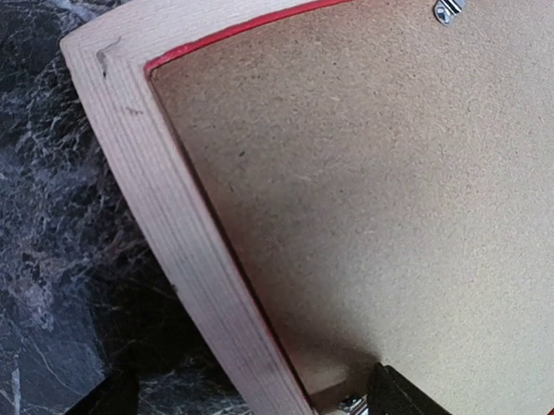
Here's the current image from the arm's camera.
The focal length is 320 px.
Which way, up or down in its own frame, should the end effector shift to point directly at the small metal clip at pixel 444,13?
You'd move up.
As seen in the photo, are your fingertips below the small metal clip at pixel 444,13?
Yes.
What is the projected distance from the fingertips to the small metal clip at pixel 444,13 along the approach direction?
Looks like 42 millimetres.
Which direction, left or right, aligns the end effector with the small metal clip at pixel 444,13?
Looks like right.
